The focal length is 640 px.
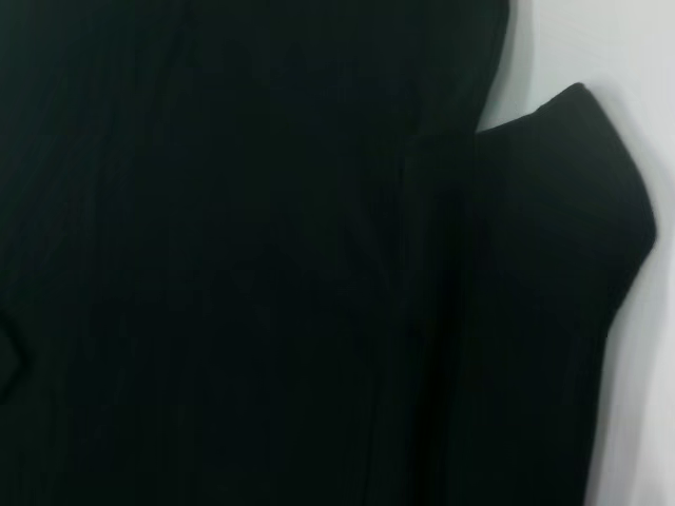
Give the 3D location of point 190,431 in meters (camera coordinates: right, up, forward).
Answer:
(-0.069, -0.079, 0.289)

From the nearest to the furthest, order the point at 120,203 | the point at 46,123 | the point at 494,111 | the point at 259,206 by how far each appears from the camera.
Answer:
the point at 494,111
the point at 259,206
the point at 120,203
the point at 46,123

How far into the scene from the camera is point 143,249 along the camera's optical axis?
1.124 feet

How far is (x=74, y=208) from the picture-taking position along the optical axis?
0.39 meters

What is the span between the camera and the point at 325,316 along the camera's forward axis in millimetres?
266

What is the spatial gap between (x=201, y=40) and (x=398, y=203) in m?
0.18

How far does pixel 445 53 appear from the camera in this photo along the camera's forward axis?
27.0 cm

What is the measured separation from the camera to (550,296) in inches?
8.61

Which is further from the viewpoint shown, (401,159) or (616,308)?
(401,159)

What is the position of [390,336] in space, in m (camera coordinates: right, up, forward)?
(0.018, -0.032, 0.247)

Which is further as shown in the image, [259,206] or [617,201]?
[259,206]

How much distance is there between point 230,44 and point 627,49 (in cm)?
20.8

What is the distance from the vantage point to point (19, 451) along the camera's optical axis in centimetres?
35.3

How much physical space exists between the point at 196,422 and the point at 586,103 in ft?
0.68

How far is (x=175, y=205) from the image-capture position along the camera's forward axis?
0.34 meters

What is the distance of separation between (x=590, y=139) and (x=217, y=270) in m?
0.17

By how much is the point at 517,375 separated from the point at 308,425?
0.09 meters

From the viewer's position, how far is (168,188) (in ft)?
1.14

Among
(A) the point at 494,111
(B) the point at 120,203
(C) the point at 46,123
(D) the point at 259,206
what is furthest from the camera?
(C) the point at 46,123

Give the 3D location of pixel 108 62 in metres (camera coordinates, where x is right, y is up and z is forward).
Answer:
(-0.151, 0.124, 0.415)

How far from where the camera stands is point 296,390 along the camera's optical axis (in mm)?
263

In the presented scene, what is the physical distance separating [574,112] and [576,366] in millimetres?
92

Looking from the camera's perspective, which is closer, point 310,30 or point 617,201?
point 617,201
